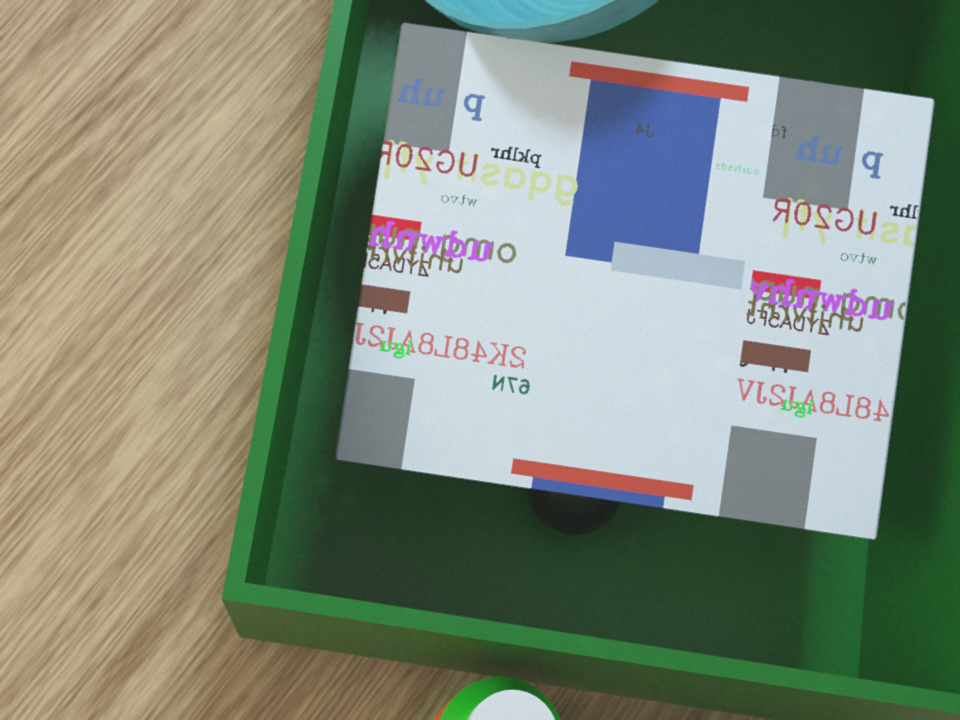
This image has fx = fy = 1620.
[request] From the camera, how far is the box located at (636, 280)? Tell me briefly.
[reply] Looks like 58.9 cm.
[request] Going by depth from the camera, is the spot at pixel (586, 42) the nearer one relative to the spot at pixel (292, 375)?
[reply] no
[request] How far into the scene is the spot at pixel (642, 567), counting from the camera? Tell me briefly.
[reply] Somewhere near 67.3 cm.
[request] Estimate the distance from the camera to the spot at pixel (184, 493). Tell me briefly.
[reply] Its depth is about 66.7 cm.
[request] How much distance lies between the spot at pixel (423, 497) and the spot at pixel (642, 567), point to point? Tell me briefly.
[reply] Roughly 9.6 cm.
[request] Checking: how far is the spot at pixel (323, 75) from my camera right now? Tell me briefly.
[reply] The camera is 59.3 cm from the spot at pixel (323, 75).
